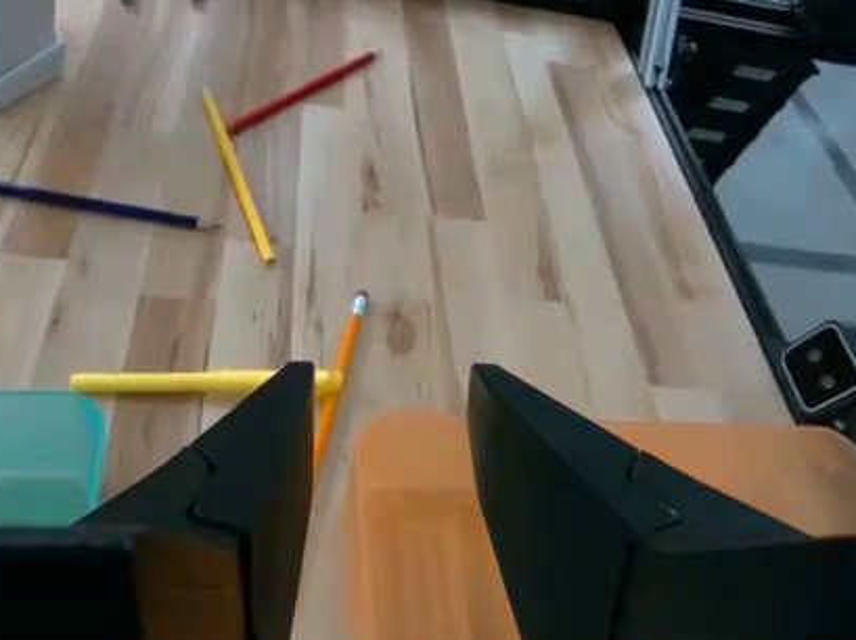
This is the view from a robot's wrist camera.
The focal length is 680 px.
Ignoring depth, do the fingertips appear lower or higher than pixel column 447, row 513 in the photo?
Higher
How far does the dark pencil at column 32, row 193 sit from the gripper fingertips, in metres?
Around 0.368 m
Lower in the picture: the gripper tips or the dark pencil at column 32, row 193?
The gripper tips
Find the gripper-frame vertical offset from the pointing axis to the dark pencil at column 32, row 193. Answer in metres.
Down 0.035 m
